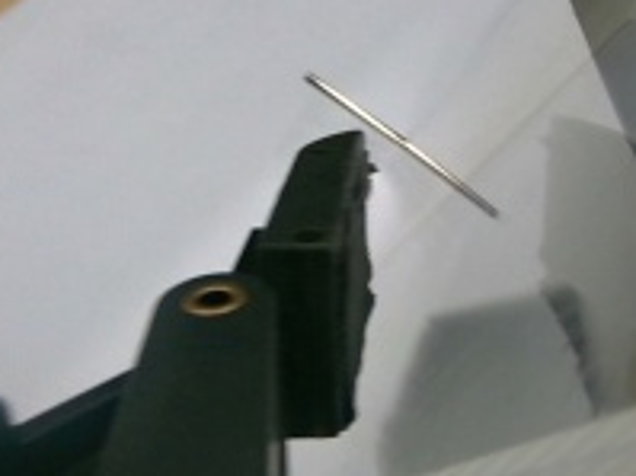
Q1. Camera distance of the spot at pixel <333, 46>? (Unit: inches) Answer in JSON.
A1. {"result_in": 17.8}

Q2. Camera distance of the spot at pixel <81, 257>? (Unit: inches) Answer in JSON.
A2. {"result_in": 14.1}

Q3. Camera distance of the spot at pixel <228, 218>? (Unit: inches) Answer in JSON.
A3. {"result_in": 14.3}

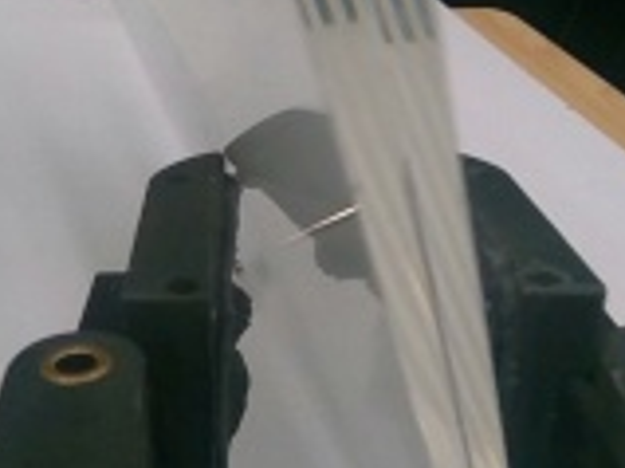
Q4. Camera distance of the spot at pixel <25, 17>? (Unit: inches) Answer in JSON.
A4. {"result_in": 21.0}

Q5. Camera distance of the spot at pixel <139, 320>? (Unit: inches) Answer in JSON.
A5. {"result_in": 2.9}

Q6. Camera distance of the spot at pixel <473, 112>? (Unit: inches) Answer in JSON.
A6. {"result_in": 22.3}

